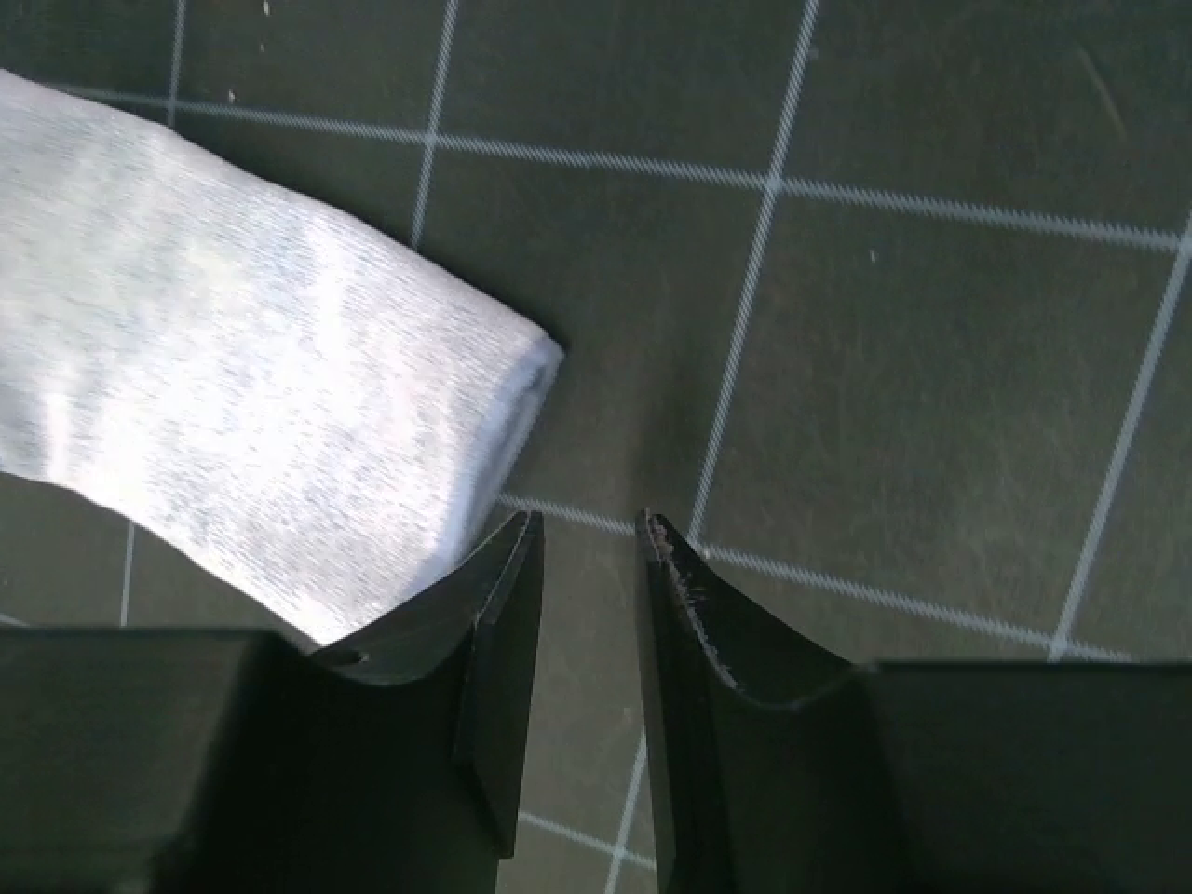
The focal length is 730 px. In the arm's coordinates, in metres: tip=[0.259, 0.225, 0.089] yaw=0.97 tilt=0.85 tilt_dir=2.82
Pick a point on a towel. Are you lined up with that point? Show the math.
Towel: at (233, 364)
Going straight down, the gripper lands at: (664, 488)
Offset right in the picture ≈ -0.142 m
Offset up in the picture ≈ 0.037 m
Picture right, in the arm's axes = (cos(yaw), sin(yaw)) = (cos(0.97), sin(0.97)) = (0.565, 0.825)
Picture up, in the arm's axes = (-sin(yaw), cos(yaw)) = (-0.825, 0.565)
Move = offset right × picture right + offset up × picture up = -0.142 × (0.565, 0.825) + 0.037 × (-0.825, 0.565) = (-0.111, -0.096) m
Goal = tip + move = (0.259, 0.225) + (-0.111, -0.096) = (0.148, 0.129) m
Length of the move = √((-0.111)² + (-0.096)²) = 0.147 m
Lined up (within 0.02 m)? 0.147 ≥ 0.02, so no
